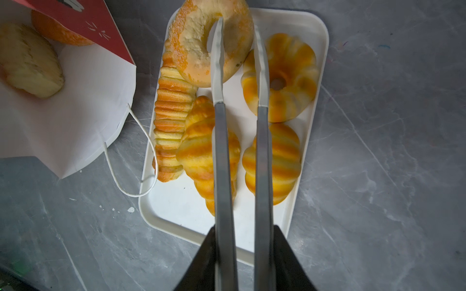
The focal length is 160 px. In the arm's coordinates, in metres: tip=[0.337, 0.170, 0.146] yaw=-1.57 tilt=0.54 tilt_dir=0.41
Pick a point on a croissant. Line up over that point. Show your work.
Croissant: pixel (195, 149)
Going straight down, the gripper lands at: (241, 233)
Error right in the picture ≈ -0.073 m
Error up in the picture ≈ 0.043 m
Picture right, in the arm's axes = (cos(yaw), sin(yaw)) = (cos(-1.57), sin(-1.57)) = (0.001, -1.000)
Picture up, in the arm's axes = (-sin(yaw), cos(yaw)) = (1.000, 0.001)
Move = error right · picture right + error up · picture up = -0.073 · (0.001, -1.000) + 0.043 · (1.000, 0.001) = (0.043, 0.073) m
Goal = tip + move = (0.337, 0.170) + (0.043, 0.073) = (0.380, 0.243) m
Length of the move = √(0.043² + 0.073²) = 0.085 m
Lined up before moving (within 0.02 m)? 0.085 ≥ 0.02, so no
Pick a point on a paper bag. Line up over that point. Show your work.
Paper bag: pixel (59, 128)
Going straight down, the gripper lands at: (241, 233)
Error right in the picture ≈ -0.319 m
Error up in the picture ≈ 0.072 m
Picture right, in the arm's axes = (cos(yaw), sin(yaw)) = (cos(-1.57), sin(-1.57)) = (0.001, -1.000)
Picture up, in the arm's axes = (-sin(yaw), cos(yaw)) = (1.000, 0.001)
Move = error right · picture right + error up · picture up = -0.319 · (0.001, -1.000) + 0.072 · (1.000, 0.001) = (0.072, 0.319) m
Goal = tip + move = (0.337, 0.170) + (0.072, 0.319) = (0.409, 0.489) m
Length of the move = √(0.072² + 0.319²) = 0.327 m
Lined up before moving (within 0.02 m)? 0.327 ≥ 0.02, so no
